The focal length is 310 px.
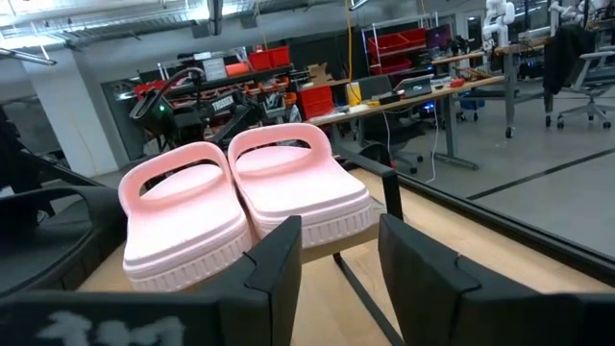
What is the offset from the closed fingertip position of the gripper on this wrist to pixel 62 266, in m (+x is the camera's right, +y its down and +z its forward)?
(-0.205, 0.054, 0.136)

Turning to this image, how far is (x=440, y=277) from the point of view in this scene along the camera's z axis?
0.065 metres

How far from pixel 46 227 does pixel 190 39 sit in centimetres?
537.0

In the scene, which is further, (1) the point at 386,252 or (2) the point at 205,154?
(2) the point at 205,154

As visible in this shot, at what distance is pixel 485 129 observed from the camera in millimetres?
3930

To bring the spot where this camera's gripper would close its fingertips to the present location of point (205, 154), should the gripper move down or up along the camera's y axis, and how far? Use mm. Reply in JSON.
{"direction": "up", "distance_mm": 40}

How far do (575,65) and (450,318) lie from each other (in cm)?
425.4

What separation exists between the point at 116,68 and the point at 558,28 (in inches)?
225.85

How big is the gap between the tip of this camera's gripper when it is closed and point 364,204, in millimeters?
118

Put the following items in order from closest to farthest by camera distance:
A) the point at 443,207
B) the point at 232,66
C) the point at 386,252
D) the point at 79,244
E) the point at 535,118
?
the point at 386,252 → the point at 79,244 → the point at 443,207 → the point at 232,66 → the point at 535,118

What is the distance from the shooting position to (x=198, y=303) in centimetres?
3.5

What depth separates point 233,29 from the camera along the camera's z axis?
4.925 m

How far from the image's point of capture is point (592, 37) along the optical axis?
9.990 ft

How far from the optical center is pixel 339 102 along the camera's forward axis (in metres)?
2.870

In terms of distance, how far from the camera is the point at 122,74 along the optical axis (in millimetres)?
4803

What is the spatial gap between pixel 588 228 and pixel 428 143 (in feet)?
6.182

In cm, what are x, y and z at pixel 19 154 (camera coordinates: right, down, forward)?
(-57.7, -4.3, 61.9)

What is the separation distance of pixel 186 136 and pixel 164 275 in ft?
1.432

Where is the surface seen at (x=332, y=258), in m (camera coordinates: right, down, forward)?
(0.036, 0.122, 0.464)

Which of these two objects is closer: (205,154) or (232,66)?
(205,154)

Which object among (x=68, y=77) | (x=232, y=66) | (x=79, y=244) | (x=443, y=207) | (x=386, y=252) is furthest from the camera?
(x=68, y=77)

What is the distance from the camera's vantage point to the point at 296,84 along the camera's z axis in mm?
2474

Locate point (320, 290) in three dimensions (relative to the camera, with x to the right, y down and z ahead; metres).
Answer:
(0.015, 0.146, 0.395)

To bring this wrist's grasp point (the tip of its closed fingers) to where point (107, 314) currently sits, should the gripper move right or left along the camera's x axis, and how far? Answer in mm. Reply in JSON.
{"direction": "left", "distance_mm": 34}

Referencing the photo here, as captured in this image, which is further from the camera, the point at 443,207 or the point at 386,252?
the point at 443,207

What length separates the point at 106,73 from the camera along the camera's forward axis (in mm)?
4745

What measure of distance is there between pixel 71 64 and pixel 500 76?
559.9 centimetres
